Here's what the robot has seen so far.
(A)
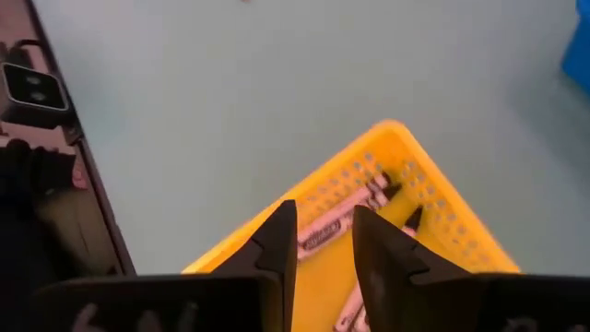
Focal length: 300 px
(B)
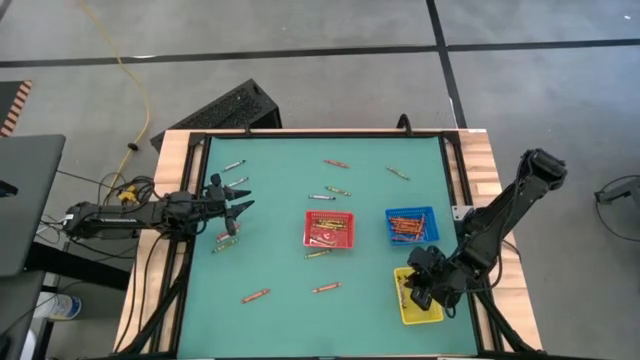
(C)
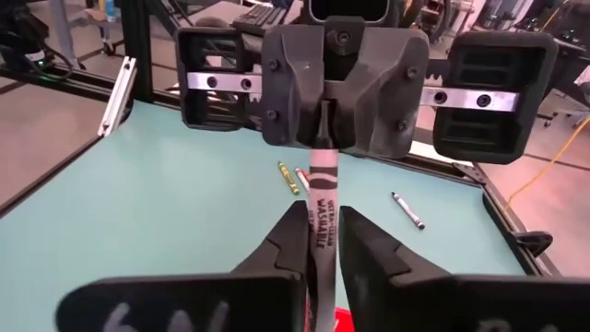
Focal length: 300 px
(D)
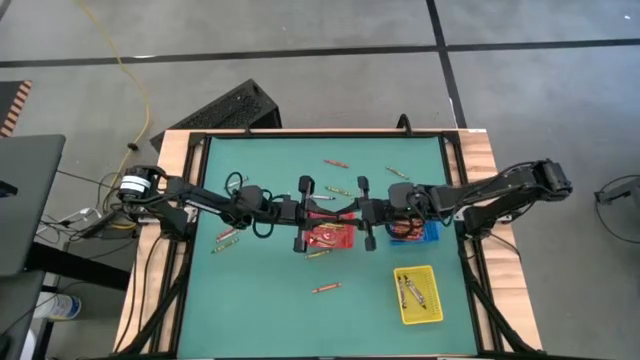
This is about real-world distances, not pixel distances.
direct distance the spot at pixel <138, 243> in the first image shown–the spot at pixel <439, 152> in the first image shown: 23.6 centimetres
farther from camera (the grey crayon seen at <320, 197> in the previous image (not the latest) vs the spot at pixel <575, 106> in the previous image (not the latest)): the spot at pixel <575, 106> in the previous image (not the latest)
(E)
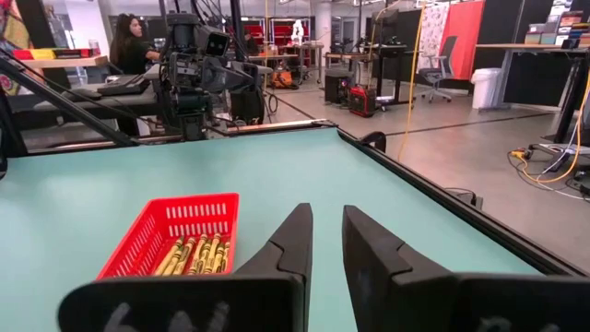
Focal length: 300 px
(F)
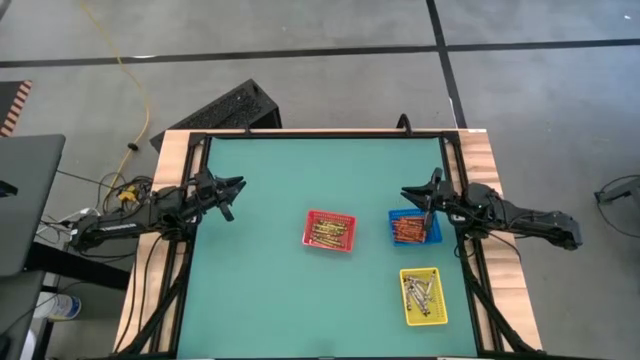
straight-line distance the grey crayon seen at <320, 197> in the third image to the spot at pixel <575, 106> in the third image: 631.3 centimetres
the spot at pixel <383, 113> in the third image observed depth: 14.2 centimetres
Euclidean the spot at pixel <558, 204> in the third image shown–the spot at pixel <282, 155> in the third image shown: 310.4 centimetres
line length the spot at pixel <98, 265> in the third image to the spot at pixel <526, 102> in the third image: 41.1 centimetres
